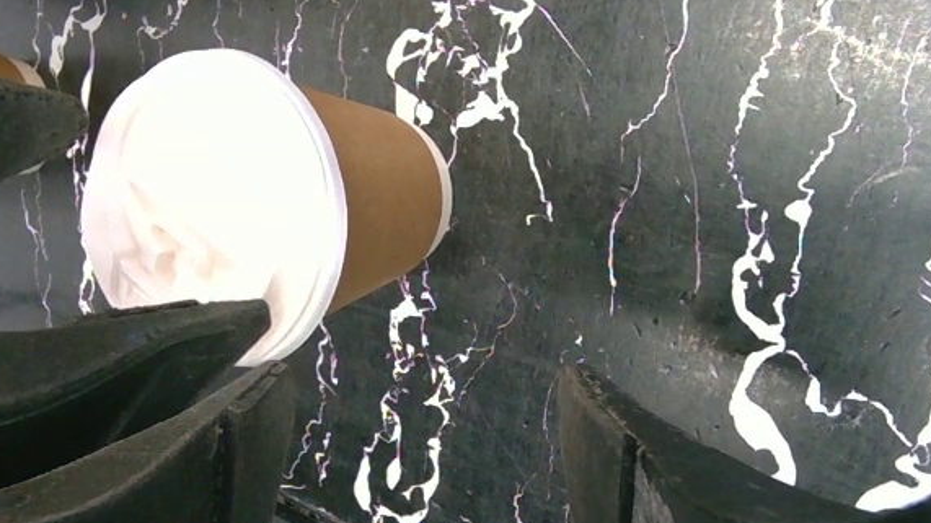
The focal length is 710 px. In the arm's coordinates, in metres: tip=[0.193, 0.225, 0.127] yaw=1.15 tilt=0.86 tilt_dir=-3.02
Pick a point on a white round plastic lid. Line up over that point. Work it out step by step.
White round plastic lid: at (214, 196)
Going straight down, the gripper lands at: (600, 297)
Offset right in the image ≈ -0.074 m
Offset up in the image ≈ 0.036 m
Image right, in the arm's axes = (cos(yaw), sin(yaw)) = (cos(1.15), sin(1.15)) = (0.408, 0.913)
Image up, in the arm's axes = (-sin(yaw), cos(yaw)) = (-0.913, 0.408)
Move = offset right · image right + offset up · image up = -0.074 · (0.408, 0.913) + 0.036 · (-0.913, 0.408) = (-0.063, -0.053) m
Goal = tip + move = (0.193, 0.225) + (-0.063, -0.053) = (0.130, 0.172) m
Length of the move = √((-0.063)² + (-0.053)²) = 0.082 m
Lined up to begin with (within 0.02 m)? 0.082 ≥ 0.02, so no
